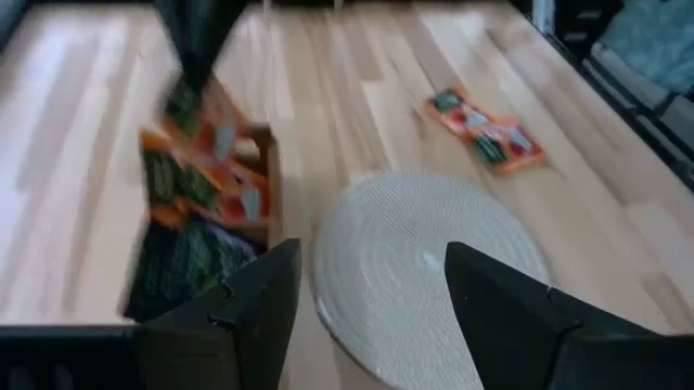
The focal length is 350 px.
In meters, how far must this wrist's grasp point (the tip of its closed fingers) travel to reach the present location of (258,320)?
0.05

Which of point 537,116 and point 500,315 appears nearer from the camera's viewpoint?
point 500,315

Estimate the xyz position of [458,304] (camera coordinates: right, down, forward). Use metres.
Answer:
(0.030, 0.030, 0.097)

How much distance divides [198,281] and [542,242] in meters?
0.29

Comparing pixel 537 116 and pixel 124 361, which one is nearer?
pixel 124 361

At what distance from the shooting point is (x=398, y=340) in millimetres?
252

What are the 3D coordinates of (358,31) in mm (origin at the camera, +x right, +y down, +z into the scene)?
(13, -245, 514)

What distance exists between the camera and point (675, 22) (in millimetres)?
1901

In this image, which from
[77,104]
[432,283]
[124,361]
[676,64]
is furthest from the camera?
[676,64]

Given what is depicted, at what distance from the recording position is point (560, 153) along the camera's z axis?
0.39 m

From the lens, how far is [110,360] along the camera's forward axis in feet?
0.11

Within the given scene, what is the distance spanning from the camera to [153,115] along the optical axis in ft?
1.24

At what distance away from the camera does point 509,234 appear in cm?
31.5

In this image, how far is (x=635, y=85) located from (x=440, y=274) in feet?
8.45

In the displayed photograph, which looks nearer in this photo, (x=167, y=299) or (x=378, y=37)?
(x=167, y=299)

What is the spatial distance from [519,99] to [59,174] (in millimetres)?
512

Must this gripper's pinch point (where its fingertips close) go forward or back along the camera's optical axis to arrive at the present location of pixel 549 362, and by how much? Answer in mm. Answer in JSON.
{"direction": "back", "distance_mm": 47}

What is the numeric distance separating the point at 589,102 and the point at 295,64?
1.265 feet

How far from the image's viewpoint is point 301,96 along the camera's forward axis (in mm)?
415

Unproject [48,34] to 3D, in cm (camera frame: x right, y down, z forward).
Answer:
(-39.2, -21.4, 45.3)

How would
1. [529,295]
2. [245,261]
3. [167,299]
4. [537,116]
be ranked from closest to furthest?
[529,295] → [167,299] → [245,261] → [537,116]

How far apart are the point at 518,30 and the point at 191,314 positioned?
25.38 inches

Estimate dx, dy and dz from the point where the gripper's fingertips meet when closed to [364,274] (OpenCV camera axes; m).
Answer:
(0.002, 0.042, 0.172)

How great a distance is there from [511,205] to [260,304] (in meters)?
0.32

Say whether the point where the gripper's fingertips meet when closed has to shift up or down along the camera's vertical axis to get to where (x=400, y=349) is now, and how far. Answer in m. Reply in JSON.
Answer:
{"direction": "down", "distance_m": 0.088}

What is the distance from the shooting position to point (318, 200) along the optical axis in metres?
0.33

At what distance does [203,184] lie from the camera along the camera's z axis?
260 mm
